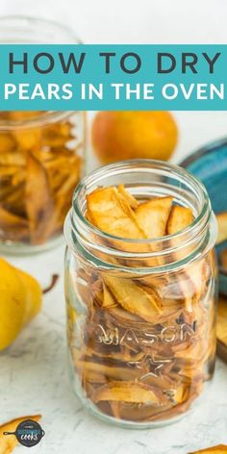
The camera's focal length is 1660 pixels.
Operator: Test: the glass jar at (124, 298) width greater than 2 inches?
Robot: yes
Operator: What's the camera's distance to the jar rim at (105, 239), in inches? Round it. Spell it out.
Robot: thirty-nine inches
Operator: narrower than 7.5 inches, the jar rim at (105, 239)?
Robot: yes
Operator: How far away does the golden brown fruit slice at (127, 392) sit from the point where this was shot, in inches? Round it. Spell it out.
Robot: forty inches
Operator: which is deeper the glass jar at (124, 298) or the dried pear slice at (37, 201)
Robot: the dried pear slice
